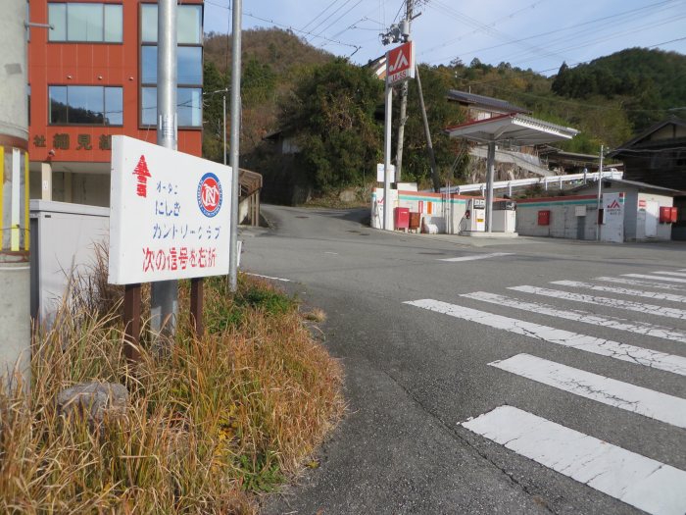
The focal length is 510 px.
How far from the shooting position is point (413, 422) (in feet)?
12.9

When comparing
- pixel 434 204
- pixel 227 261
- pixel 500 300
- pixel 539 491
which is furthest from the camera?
pixel 434 204

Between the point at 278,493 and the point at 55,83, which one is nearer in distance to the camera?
the point at 278,493

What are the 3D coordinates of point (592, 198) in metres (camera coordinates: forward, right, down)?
(29.06, 14.26, -3.36)

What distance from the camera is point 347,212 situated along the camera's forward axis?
115 ft

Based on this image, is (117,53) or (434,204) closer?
(117,53)

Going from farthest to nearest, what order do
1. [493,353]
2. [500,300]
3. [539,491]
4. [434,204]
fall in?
[434,204]
[500,300]
[493,353]
[539,491]

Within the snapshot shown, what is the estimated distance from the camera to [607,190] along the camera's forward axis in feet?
98.6

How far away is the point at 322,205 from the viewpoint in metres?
38.8

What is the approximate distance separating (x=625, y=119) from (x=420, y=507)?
66855 mm

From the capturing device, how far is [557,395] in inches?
172

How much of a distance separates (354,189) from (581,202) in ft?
52.7

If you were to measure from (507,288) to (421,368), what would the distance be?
4.72 meters

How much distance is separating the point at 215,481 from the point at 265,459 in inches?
18.8

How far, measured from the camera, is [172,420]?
9.93 ft

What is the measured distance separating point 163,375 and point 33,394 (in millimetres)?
785

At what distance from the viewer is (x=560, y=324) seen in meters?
6.75

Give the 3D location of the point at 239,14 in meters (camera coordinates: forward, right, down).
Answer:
(6.52, -1.33, -3.12)

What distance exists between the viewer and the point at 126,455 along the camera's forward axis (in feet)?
8.34

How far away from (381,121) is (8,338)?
3976 cm

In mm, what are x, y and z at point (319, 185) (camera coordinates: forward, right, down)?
(38156, -1728, -5369)

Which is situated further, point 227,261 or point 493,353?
point 493,353

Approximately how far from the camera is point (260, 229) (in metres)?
26.5
